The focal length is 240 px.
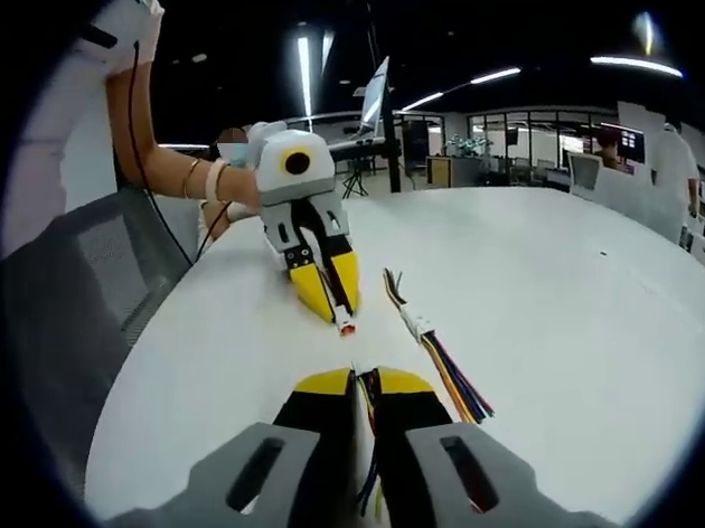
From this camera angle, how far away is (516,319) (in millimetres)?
141

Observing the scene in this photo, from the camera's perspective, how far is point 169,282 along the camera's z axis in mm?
266

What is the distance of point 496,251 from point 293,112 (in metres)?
6.223

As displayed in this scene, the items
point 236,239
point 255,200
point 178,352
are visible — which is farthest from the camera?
point 236,239

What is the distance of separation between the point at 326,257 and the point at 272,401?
124 mm

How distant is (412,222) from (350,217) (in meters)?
0.120

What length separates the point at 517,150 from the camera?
3999mm

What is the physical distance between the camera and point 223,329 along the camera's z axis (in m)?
0.173

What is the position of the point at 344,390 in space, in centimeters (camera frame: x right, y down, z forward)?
(-0.4, 5.2, 8.7)

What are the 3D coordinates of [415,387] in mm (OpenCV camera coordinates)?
(26, 51, 85)

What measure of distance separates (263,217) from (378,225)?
20.3cm

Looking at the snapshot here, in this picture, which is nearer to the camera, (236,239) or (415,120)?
(236,239)

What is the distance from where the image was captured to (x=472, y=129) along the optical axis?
192.91 inches

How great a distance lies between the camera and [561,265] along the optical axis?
0.627 feet

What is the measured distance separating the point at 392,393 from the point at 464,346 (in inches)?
2.92

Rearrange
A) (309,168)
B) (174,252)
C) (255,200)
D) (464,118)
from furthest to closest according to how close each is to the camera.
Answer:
1. (464,118)
2. (174,252)
3. (255,200)
4. (309,168)

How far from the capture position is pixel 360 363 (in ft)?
0.438

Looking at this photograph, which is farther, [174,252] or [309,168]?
[174,252]

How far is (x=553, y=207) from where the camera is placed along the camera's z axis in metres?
0.425

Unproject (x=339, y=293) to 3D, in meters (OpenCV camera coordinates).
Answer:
(-0.010, 0.024, 0.190)

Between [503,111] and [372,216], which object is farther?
[503,111]

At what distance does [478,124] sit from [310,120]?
439.3 cm

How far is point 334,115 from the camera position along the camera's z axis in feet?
17.079
